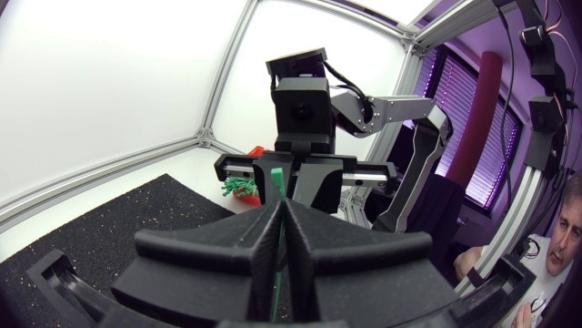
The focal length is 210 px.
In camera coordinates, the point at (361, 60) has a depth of 0.729 meters.
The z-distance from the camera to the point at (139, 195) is 0.403 meters.
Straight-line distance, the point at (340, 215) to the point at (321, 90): 0.693 meters.
